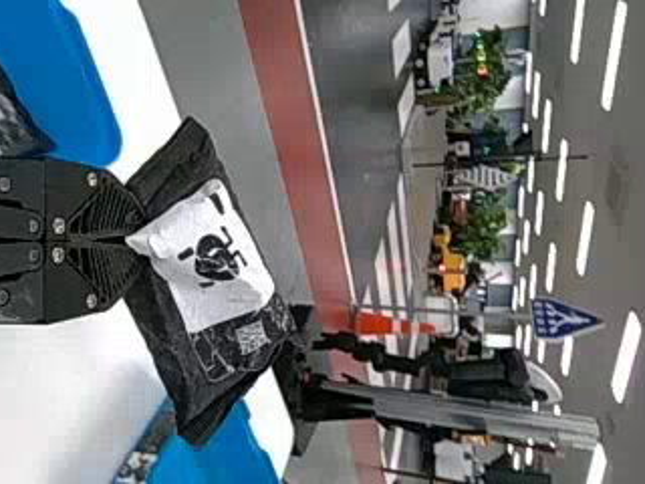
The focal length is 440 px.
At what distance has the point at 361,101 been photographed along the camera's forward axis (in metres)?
4.703

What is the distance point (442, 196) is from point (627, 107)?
6.621 meters

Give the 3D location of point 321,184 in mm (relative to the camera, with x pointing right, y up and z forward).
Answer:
(-16, 461, 3514)

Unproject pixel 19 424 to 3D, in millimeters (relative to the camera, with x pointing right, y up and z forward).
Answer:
(-269, -162, 361)

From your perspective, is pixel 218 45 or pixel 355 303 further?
pixel 355 303

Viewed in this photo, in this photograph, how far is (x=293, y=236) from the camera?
9.397ft

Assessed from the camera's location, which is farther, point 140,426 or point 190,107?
point 190,107

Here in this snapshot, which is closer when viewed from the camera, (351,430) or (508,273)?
(351,430)

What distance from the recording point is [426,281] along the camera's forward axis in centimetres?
962.0

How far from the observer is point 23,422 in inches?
14.36

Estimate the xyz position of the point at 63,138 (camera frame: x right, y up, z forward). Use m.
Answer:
(-0.225, 0.091, 0.359)

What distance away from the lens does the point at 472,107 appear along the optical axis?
9.015m

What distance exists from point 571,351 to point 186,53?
8041 millimetres

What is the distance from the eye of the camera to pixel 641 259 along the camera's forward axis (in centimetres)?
480.0

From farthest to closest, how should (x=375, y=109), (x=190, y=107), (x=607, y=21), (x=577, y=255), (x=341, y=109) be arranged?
(x=577, y=255) > (x=607, y=21) > (x=375, y=109) > (x=341, y=109) > (x=190, y=107)

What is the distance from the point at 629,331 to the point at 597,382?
1582 mm

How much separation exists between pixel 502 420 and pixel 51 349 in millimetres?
1871

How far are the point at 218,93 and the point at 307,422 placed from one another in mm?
1627

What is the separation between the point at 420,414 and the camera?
195.6 cm

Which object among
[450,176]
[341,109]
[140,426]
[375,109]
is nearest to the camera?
[140,426]

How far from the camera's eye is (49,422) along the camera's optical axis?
0.388 metres

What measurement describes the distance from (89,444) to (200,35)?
187.1 centimetres

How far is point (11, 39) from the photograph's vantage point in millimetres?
320
